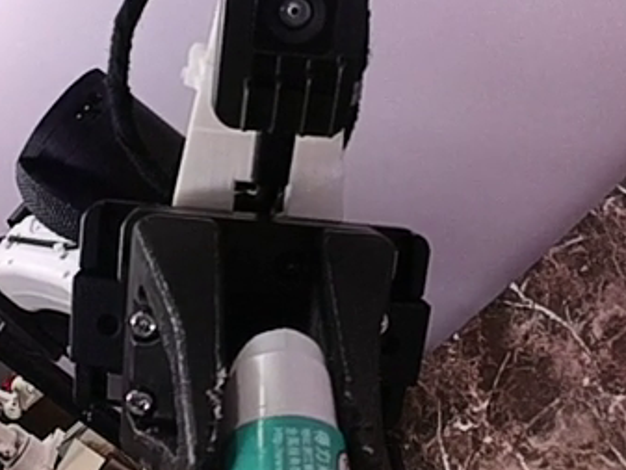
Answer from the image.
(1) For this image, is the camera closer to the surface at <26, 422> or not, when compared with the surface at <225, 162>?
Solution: no
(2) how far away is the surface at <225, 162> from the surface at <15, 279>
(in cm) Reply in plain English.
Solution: Measured point to point, the surface at <15, 279> and the surface at <225, 162> are 31.5 centimeters apart.
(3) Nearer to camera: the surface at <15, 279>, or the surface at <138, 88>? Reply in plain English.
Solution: Comparing the surface at <15, 279> with the surface at <138, 88>, the nearer to the camera is the surface at <15, 279>.
